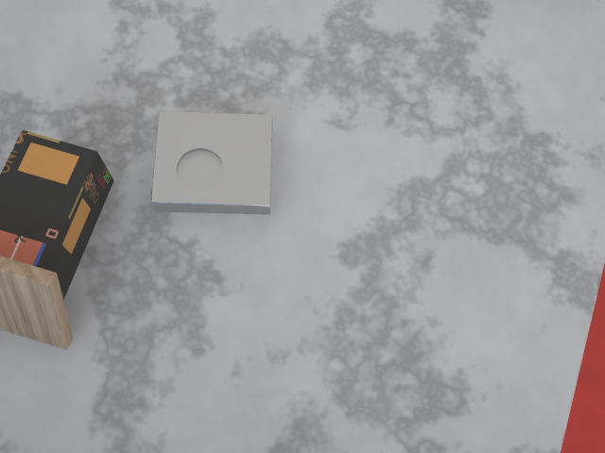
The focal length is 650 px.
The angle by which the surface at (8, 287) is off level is 69°.
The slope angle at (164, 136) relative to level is 0°.
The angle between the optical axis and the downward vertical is 19°.
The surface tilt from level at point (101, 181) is 90°.
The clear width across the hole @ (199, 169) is 3.1 centimeters.
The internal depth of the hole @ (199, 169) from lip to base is 0.3 centimeters.
